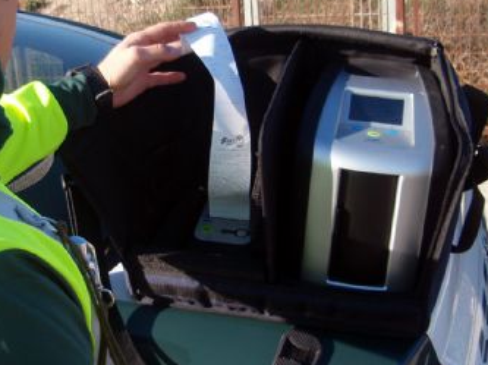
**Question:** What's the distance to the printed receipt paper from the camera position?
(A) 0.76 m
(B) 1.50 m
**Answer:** B

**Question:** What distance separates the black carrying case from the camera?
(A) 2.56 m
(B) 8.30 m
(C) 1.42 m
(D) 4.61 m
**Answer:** C

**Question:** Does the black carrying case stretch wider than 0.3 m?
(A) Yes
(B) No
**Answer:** A

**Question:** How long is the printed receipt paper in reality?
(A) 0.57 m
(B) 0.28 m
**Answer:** B

